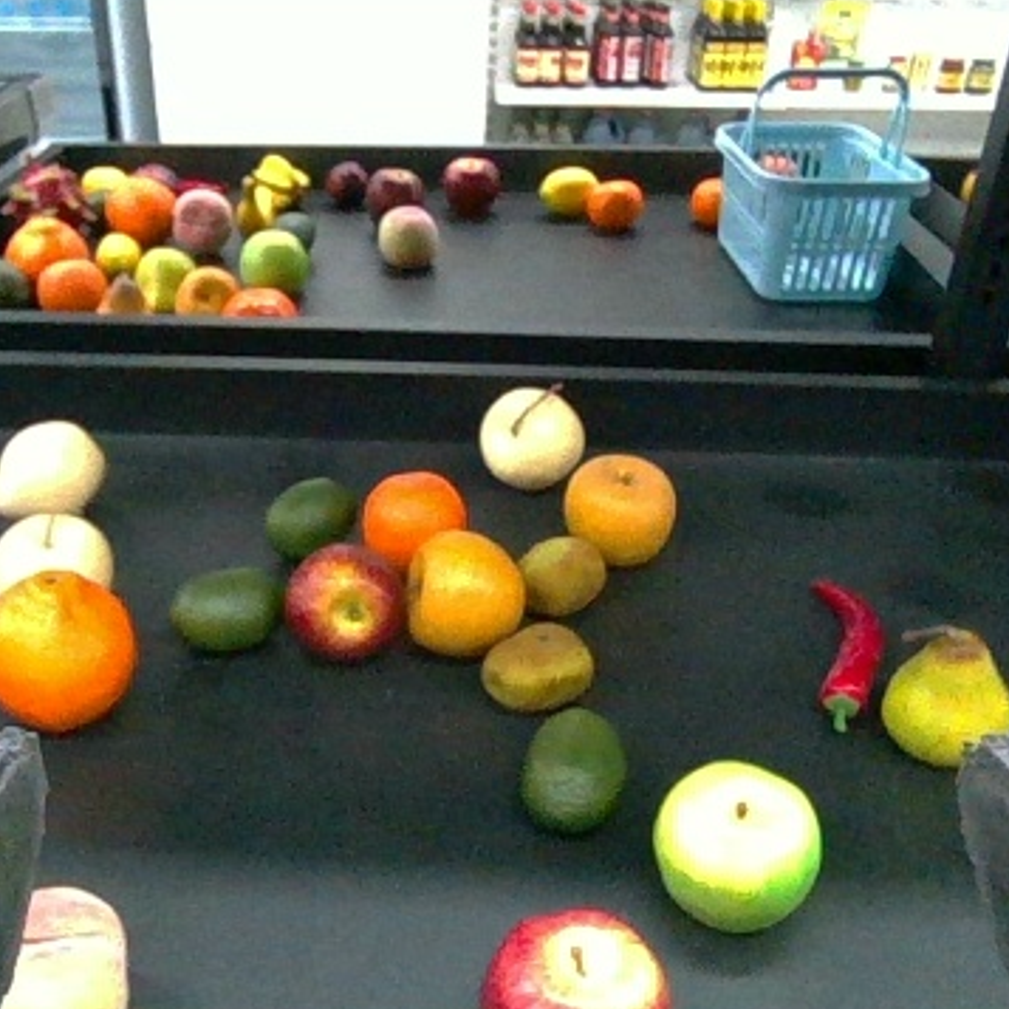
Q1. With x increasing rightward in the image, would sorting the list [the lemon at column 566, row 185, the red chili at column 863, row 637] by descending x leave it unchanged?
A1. no

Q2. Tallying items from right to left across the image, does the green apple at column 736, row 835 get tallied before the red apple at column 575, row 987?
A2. yes

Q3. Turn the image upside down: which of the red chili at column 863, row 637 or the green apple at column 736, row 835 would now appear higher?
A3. the green apple

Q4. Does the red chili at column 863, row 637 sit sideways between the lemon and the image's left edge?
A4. no

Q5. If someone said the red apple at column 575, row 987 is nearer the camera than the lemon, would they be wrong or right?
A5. right

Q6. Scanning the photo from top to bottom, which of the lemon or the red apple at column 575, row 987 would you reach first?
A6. the lemon

